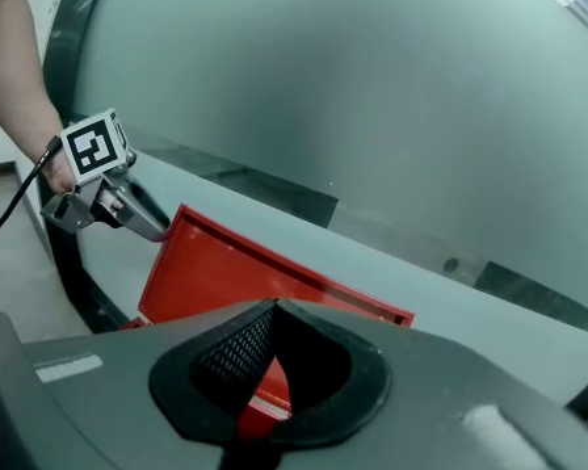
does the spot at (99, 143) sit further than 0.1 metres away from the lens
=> yes
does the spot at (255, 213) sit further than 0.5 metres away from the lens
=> no
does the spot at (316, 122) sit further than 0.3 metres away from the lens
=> no
